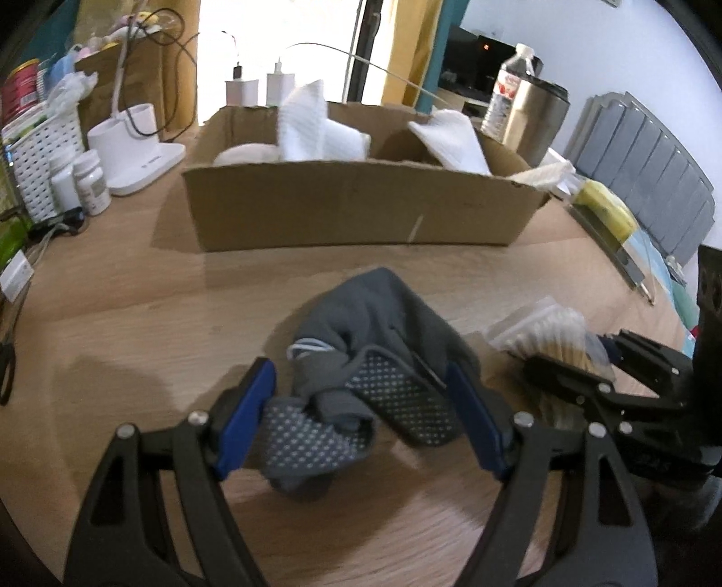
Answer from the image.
sensor-to-spot at pixel (511,271) distance - 20.4 cm
range to the spot at pixel (217,270) - 15.9 cm
estimated depth of the spot at pixel (273,495) - 9.1 cm
camera depth of the spot at pixel (321,270) - 17.3 cm
